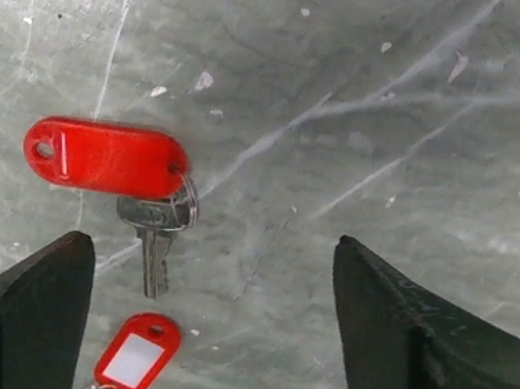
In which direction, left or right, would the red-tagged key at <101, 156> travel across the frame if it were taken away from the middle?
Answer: left
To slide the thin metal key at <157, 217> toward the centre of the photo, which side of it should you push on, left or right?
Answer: left
